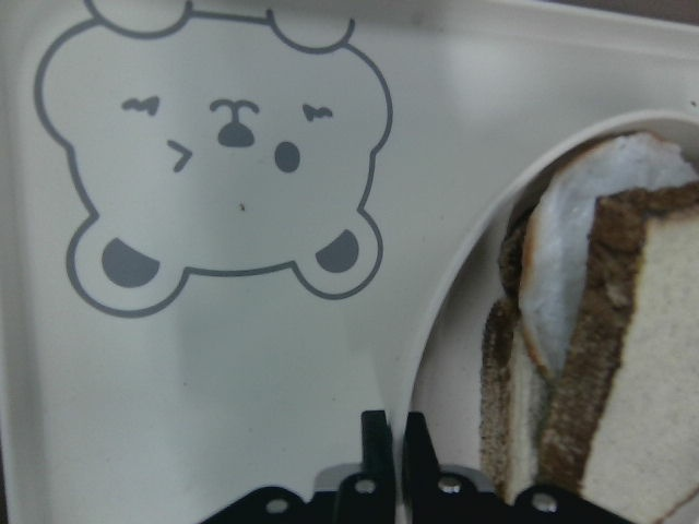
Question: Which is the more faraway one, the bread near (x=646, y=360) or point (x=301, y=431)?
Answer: Point (x=301, y=431).

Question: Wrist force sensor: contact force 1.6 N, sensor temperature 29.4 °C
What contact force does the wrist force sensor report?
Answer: The wrist force sensor reports a contact force of 1.6 N.

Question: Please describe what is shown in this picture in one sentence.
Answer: The picture shows black gripper fingers at the rim of a round white dish containing crusted bread and a pale white piece of food, beside a grey cartoon bear face drawn on a white tray.

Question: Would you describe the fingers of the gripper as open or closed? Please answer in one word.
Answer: Closed

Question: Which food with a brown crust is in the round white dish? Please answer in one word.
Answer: Bread

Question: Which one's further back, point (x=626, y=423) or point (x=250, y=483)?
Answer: Point (x=250, y=483).

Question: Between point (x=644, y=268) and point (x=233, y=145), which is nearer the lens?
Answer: Point (x=644, y=268).

